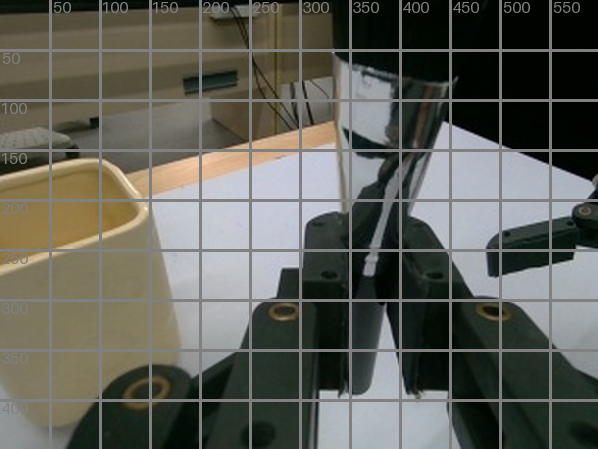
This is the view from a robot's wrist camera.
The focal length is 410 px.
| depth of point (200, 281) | 12 in |
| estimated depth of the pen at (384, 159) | 3 in |
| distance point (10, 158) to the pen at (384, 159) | 75 in |
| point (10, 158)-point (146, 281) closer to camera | Point (146, 281) |
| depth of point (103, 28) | 48 in |
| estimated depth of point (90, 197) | 9 in |
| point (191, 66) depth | 56 in |
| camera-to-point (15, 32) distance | 44 in |
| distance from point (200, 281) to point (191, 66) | 51 in |
